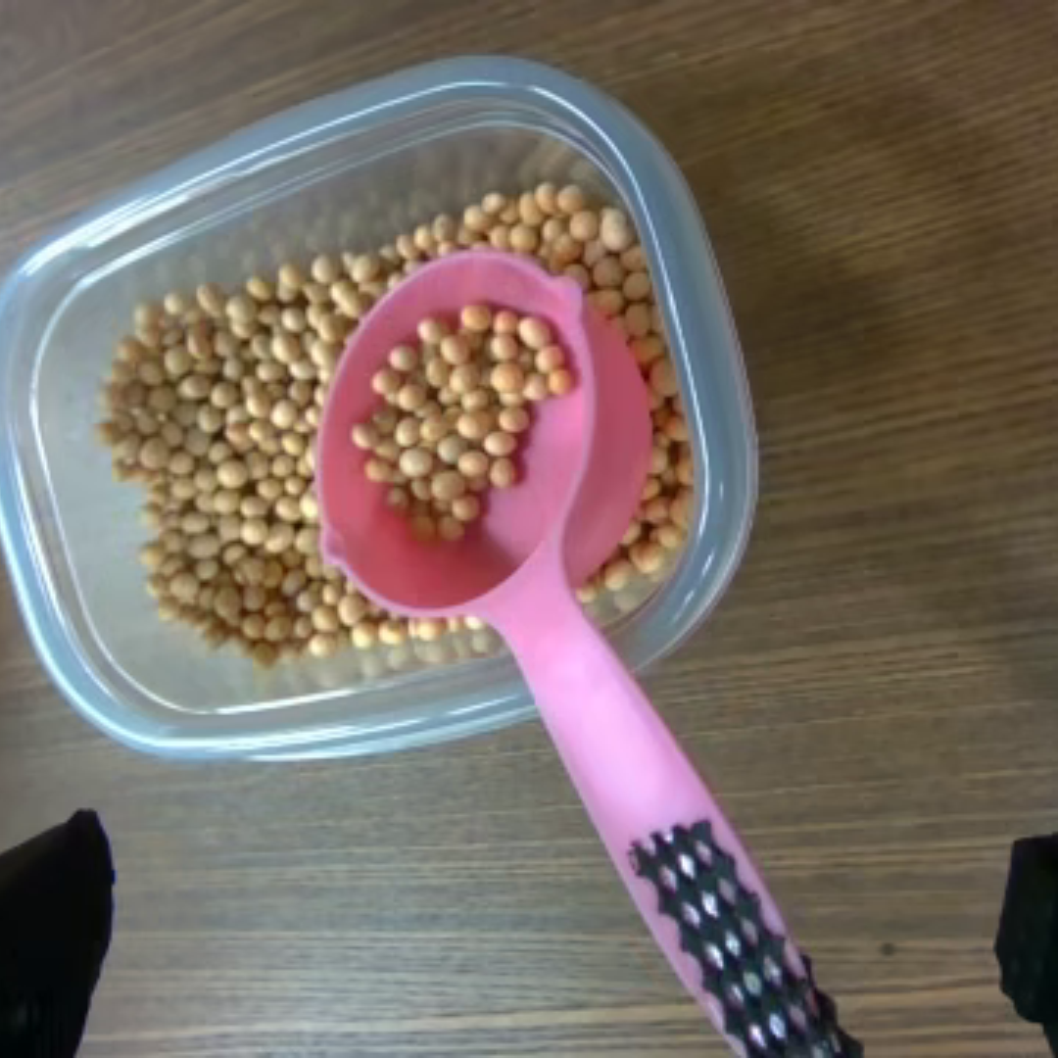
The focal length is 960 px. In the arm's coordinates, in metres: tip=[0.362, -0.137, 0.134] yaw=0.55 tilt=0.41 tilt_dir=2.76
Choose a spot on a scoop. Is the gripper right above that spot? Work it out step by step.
Scoop: pixel (656, 806)
Where the gripper would land: (725, 611)
Error right in the image ~ -0.001 m
Error up in the image ~ -0.016 m
Image right, in the arm's axes = (cos(yaw), sin(yaw)) = (cos(0.55), sin(0.55)) = (0.853, 0.523)
Image up, in the arm's axes = (-sin(yaw), cos(yaw)) = (-0.523, 0.853)
Move = error right * image right + error up * image up = -0.001 * (0.853, 0.523) + (-0.016) * (-0.523, 0.853) = (0.008, -0.014) m
Goal = tip + move = (0.362, -0.137) + (0.008, -0.014) = (0.370, -0.151) m
Distance to move = sqrt(0.008**2 + (-0.014)**2) = 0.016 m
Lined up (within 0.02 m)? 0.016 < 0.02, so yes
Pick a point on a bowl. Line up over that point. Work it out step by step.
Bowl: pixel (389, 151)
Where the gripper would land: (725, 611)
Error right in the image ~ -0.057 m
Error up in the image ~ 0.096 m
Image right, in the arm's axes = (cos(yaw), sin(yaw)) = (cos(0.55), sin(0.55)) = (0.853, 0.523)
Image up, in the arm's axes = (-sin(yaw), cos(yaw)) = (-0.523, 0.853)
Move = error right * image right + error up * image up = -0.057 * (0.853, 0.523) + 0.096 * (-0.523, 0.853) = (-0.099, 0.052) m
Goal = tip + move = (0.362, -0.137) + (-0.099, 0.052) = (0.263, -0.085) m
Distance to move = sqrt((-0.099)**2 + 0.052**2) = 0.112 m
Lined up already (within 0.02 m)? 0.112 >= 0.02, so no
